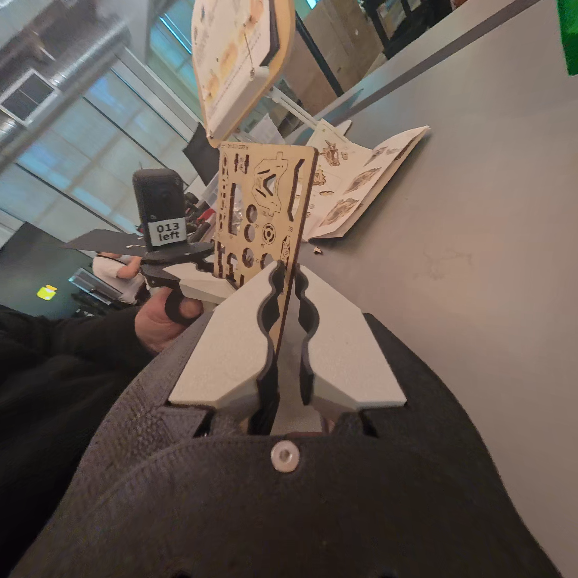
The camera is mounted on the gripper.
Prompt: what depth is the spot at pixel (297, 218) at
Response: 0.137 m

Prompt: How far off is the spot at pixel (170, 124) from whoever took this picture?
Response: 4.766 m

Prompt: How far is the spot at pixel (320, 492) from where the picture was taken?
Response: 0.045 m

